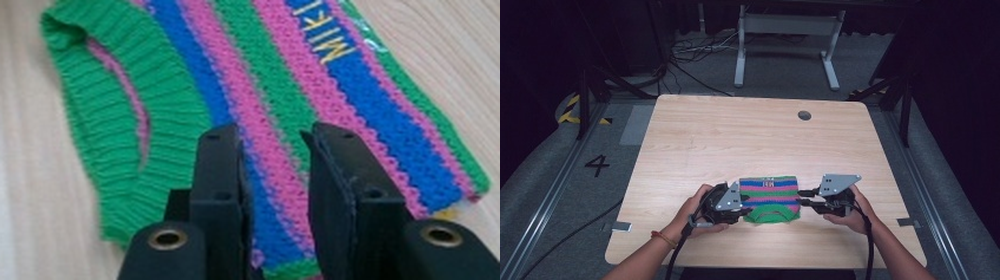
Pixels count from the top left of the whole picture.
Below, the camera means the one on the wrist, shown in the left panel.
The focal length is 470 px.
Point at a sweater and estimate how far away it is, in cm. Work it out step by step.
Pixel: (266, 52)
Endpoints: (90, 178), (376, 33)
Apparent size = sqrt((376 - 90)**2 + (178 - 33)**2) = 321 px
True size ~ 12.8 cm
Distance = focal length * true size / apparent size = 470 * 12.8 / 321 = 18.7 cm
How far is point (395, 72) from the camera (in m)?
0.184
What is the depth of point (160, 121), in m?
0.175
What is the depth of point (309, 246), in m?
0.141
